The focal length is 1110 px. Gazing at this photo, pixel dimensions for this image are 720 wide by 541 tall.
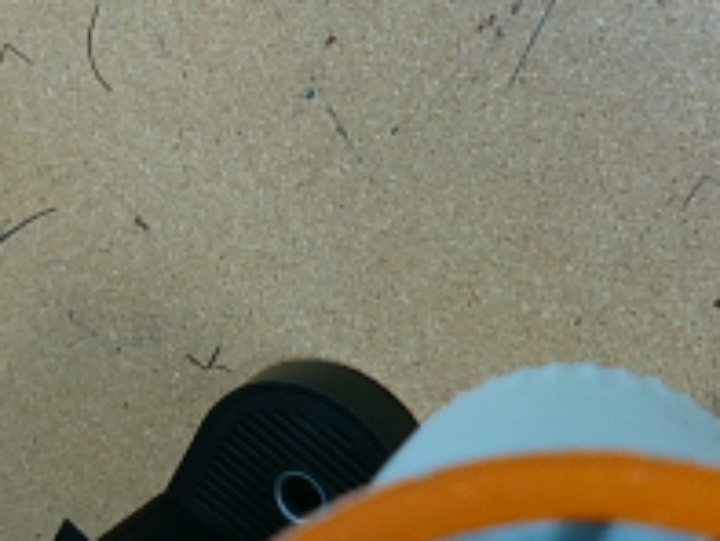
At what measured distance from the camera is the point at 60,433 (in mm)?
630

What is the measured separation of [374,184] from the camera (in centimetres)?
48.9

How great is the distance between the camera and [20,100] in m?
0.57

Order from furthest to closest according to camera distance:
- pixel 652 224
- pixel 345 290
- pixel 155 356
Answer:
1. pixel 155 356
2. pixel 345 290
3. pixel 652 224

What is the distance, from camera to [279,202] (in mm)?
516

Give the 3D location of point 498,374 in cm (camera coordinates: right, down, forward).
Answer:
(6.0, 4.6, 48.4)

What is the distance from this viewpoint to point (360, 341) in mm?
516

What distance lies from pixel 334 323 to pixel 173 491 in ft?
0.40

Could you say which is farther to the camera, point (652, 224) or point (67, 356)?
point (67, 356)

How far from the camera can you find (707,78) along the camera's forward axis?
406mm

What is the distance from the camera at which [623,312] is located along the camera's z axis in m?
0.45

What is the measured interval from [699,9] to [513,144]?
0.298ft

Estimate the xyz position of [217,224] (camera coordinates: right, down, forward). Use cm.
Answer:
(-6.7, -2.1, 53.6)

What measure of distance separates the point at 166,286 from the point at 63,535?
18.3 centimetres

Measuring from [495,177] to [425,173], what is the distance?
1.26 inches

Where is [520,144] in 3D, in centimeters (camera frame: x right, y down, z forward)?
(6.5, -5.1, 45.0)

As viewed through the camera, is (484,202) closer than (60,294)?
Yes

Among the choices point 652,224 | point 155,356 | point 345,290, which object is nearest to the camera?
point 652,224

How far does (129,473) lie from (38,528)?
8.7 cm

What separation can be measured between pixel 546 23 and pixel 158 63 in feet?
0.62

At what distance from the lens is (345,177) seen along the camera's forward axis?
0.49 metres

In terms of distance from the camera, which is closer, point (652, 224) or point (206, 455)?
point (652, 224)

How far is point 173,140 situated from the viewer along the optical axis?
535 millimetres
